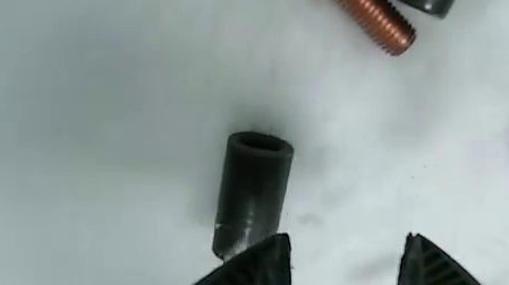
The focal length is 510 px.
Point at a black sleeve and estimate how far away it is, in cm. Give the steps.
Position in the image: (251, 193)
Endpoints: (218, 193), (282, 203)
Apparent span = sqrt((282 - 218)^2 + (203 - 193)^2) = 65 px
True span: about 1.7 cm
Depth = focal length * true span / apparent span = 510 * 1.7 / 65 = 13.3 cm
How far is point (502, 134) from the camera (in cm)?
14.6
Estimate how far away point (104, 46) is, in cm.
13.4
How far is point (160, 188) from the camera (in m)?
0.149
